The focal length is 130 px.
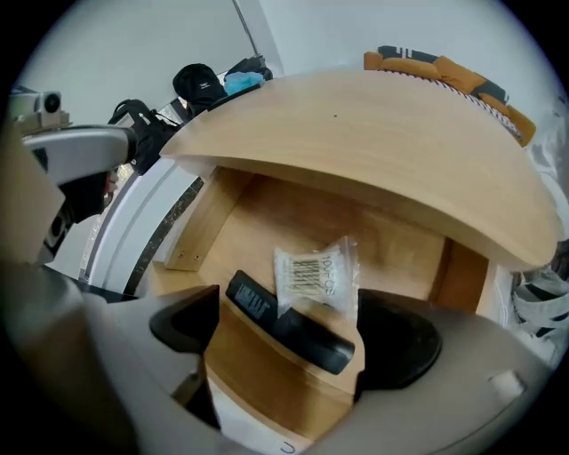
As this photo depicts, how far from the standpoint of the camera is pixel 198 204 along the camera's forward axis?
180 mm

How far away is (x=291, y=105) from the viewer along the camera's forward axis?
13.7cm

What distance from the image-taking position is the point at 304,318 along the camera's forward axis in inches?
5.27

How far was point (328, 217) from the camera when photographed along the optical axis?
0.181 metres

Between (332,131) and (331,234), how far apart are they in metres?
0.121

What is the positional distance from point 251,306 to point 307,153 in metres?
0.181

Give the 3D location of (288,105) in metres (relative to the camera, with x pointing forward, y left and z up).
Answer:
(0.139, -0.002, 0.154)

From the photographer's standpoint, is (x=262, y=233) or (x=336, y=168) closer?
(x=336, y=168)

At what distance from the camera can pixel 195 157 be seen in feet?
0.503

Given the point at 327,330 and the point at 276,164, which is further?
the point at 327,330

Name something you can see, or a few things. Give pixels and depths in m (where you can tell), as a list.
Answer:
- black remote (292, 331): 0.129 m
- barcode (314, 275)

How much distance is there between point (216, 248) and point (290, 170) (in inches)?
8.00

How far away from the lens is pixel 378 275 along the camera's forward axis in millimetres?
132

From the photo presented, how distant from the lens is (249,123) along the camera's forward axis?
0.139 meters

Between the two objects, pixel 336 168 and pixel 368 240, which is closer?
pixel 336 168

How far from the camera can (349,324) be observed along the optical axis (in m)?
0.119

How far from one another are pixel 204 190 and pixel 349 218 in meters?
0.213

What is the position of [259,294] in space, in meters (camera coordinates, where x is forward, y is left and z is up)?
(0.160, 0.036, -0.091)
